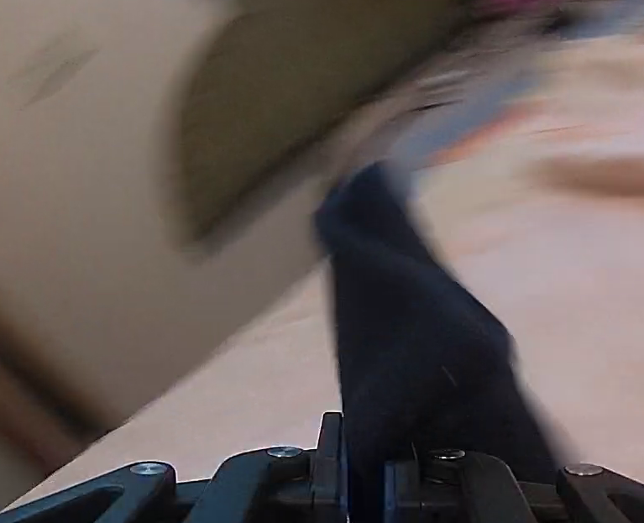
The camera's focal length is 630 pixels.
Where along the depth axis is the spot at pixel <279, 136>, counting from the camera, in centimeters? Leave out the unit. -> 132.6
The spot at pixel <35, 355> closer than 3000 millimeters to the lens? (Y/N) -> Y
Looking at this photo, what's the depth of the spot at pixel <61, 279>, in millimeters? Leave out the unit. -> 1412
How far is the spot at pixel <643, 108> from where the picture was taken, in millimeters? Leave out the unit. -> 352
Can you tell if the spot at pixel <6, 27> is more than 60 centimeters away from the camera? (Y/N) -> Y
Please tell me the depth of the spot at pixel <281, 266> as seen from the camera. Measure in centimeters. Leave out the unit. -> 144.8
